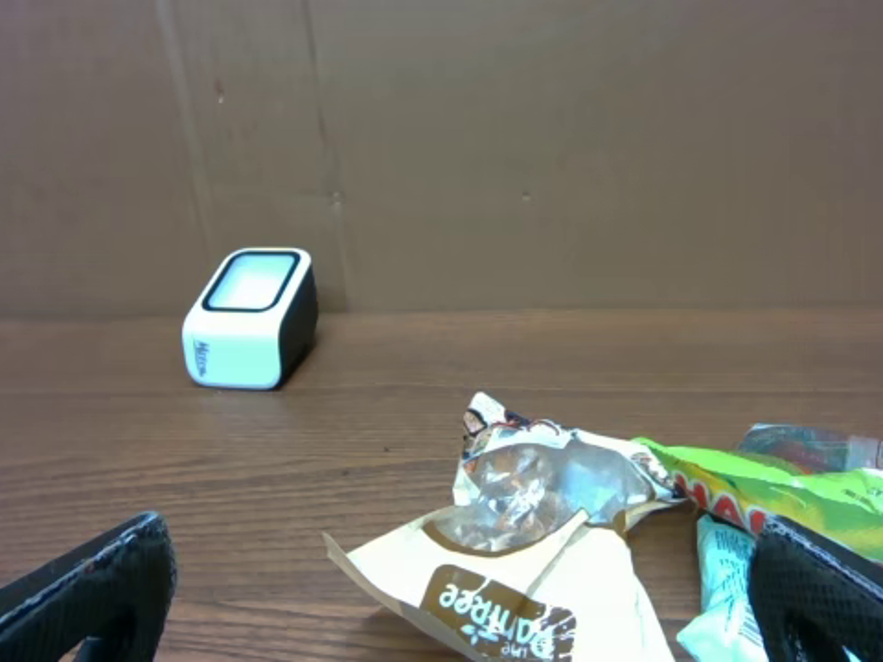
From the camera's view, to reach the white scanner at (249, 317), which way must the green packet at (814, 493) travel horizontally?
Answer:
Left.
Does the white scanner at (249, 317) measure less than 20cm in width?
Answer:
Yes.
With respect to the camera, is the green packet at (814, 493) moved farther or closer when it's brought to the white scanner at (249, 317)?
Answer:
Farther.
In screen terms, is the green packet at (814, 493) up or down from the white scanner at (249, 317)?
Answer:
Down.
